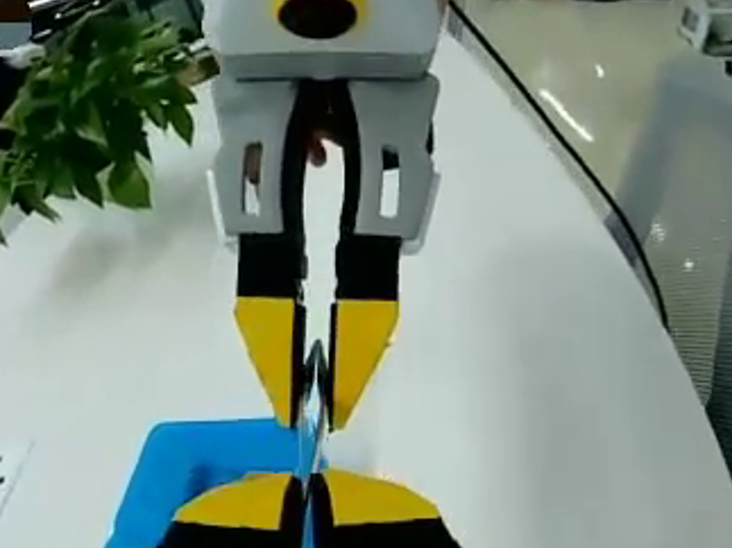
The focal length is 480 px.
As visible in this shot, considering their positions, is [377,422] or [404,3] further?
[377,422]

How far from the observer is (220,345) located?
0.43 m

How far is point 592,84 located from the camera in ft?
8.83

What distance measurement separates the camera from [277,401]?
15.5cm

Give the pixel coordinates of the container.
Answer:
(168, 503)

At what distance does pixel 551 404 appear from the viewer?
28.9 centimetres

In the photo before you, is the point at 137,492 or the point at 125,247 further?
the point at 125,247

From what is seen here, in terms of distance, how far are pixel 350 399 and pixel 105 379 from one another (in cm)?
38.4

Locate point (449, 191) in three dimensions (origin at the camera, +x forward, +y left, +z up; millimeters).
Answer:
(528, -95, 92)

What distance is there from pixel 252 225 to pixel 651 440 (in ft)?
0.85

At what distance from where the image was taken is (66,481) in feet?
1.08

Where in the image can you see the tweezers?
(311, 420)

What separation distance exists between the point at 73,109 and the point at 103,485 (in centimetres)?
44.6

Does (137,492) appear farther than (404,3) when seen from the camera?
Yes

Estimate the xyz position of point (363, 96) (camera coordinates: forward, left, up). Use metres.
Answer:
(0.164, 0.000, 0.064)

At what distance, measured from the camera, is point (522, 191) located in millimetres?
486

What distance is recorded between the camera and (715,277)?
0.990 ft

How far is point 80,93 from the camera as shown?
493mm

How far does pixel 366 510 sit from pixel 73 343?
54.3cm
